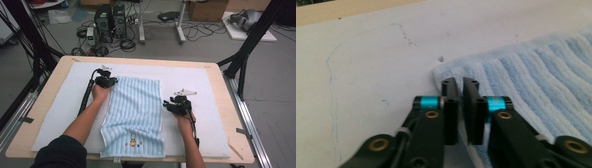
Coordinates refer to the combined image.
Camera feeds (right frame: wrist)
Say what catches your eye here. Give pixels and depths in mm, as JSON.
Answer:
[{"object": "mat", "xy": [511, 78], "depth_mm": 114}]

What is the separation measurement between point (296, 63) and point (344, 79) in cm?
4.9

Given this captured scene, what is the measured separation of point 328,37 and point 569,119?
213mm

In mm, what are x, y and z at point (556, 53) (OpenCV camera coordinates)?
(105, -28, 141)

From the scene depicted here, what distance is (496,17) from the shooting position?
174 mm

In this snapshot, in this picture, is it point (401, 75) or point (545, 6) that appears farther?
point (545, 6)

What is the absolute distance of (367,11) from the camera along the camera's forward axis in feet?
0.566

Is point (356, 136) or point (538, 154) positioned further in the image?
point (356, 136)

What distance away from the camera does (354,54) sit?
0.138m

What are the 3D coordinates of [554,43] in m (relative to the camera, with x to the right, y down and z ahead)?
(0.113, -0.042, 0.153)

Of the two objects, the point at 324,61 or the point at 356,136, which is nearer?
the point at 356,136

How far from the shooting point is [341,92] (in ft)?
0.387

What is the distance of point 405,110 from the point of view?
11.2 cm

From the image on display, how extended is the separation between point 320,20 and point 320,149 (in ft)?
0.456

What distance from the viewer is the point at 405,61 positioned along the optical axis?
13.6cm

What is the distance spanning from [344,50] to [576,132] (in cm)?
19.0

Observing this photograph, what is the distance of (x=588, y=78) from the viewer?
0.435 ft

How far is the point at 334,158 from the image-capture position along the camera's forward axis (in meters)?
0.094
